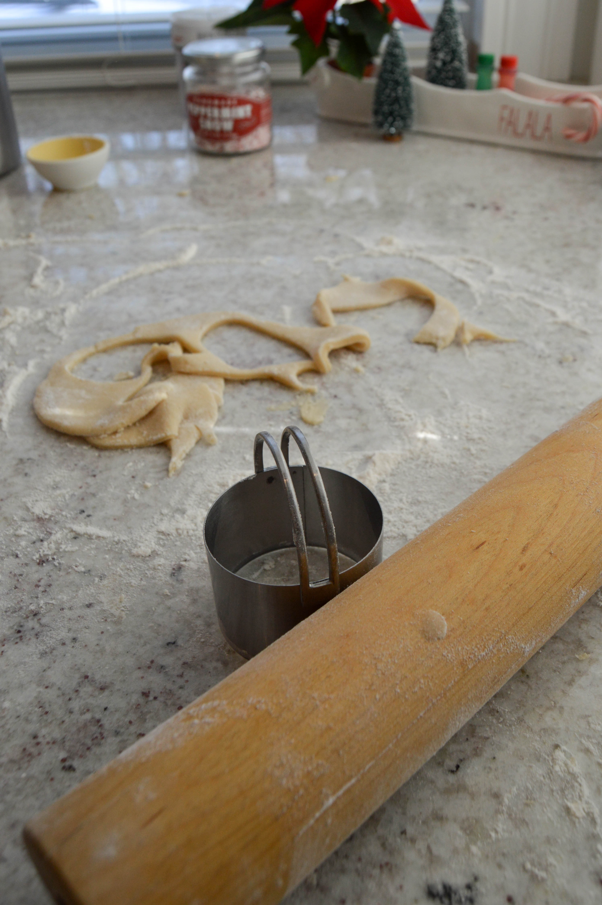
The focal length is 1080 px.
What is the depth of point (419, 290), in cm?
80.9
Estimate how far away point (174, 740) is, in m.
0.48
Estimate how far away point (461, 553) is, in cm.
53.6
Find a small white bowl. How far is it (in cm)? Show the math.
Location: (70, 160)
Endpoints: (30, 163), (108, 157)
Size in the image = sqrt((108 - 30)**2 + (163 - 157)**2) = 78 px
Actual size ~ 7.3 cm
Depth = focal length * actual size / size in the image = 1080 * 7.3 / 78 = 101.1 cm
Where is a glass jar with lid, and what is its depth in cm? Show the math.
Location: (228, 95)
Endpoints: (220, 38), (236, 153)
Size in the image = sqrt((236 - 220)**2 + (153 - 38)**2) = 116 px
Actual size ~ 11.3 cm
Depth = focal length * actual size / size in the image = 1080 * 11.3 / 116 = 105.2 cm
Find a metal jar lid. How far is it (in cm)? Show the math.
Location: (224, 52)
Endpoints: (182, 53), (263, 49)
Size in the image = sqrt((263 - 182)**2 + (53 - 49)**2) = 81 px
Actual size ~ 7.7 cm
Depth = focal length * actual size / size in the image = 1080 * 7.7 / 81 = 102.7 cm
